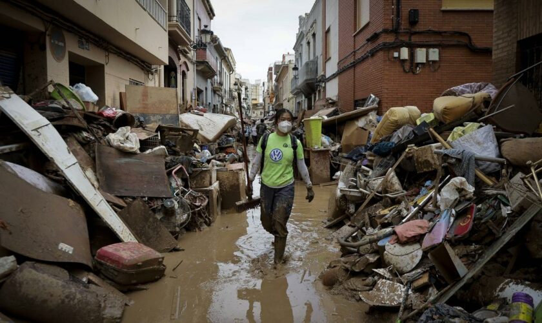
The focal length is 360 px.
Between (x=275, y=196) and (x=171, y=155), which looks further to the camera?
(x=171, y=155)

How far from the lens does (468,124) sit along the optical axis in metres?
5.73

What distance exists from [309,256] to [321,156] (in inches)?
221

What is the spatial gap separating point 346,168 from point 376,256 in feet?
12.3

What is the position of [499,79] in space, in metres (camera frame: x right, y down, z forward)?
(4.08, -1.46, 6.51)

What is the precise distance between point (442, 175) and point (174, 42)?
44.1 feet

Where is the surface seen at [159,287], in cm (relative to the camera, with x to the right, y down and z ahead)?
(-119, 134, 388)

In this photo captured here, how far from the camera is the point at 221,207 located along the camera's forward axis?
24.5 ft

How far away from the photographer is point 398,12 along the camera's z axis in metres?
10.1

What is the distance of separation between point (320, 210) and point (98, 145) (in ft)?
14.4

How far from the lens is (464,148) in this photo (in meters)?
5.12

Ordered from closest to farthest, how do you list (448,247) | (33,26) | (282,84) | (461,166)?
(448,247) → (461,166) → (33,26) → (282,84)

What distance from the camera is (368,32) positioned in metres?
11.4

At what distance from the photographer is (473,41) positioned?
34.6 feet

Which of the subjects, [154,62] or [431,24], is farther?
[154,62]

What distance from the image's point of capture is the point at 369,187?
238 inches

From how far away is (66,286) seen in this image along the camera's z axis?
9.35 ft

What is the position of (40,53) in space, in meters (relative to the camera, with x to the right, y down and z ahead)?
(-4.26, -2.00, 6.72)

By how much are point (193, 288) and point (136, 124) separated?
14.7ft

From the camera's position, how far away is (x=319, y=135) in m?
10.3

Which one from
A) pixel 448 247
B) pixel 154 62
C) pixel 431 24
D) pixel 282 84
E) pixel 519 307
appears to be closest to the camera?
pixel 519 307

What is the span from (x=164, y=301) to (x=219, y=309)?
572mm
